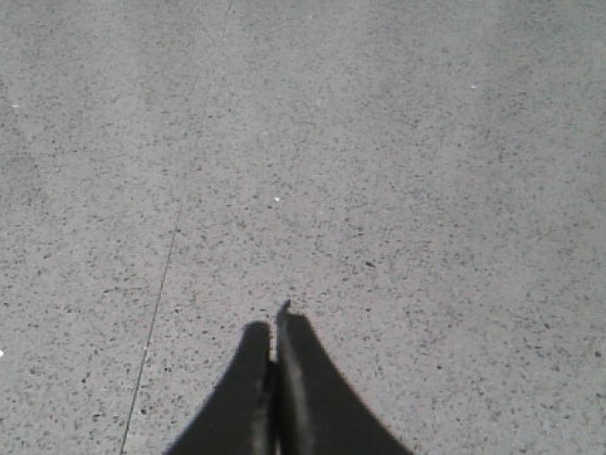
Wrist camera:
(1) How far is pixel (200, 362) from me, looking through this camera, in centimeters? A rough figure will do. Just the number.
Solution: 33
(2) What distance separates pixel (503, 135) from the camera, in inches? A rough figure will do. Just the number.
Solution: 18
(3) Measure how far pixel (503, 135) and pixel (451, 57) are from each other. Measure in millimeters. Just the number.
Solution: 113
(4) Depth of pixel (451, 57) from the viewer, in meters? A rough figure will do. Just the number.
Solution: 0.54
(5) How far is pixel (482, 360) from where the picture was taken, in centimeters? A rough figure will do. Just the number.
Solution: 33
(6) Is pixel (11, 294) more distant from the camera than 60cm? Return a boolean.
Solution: False
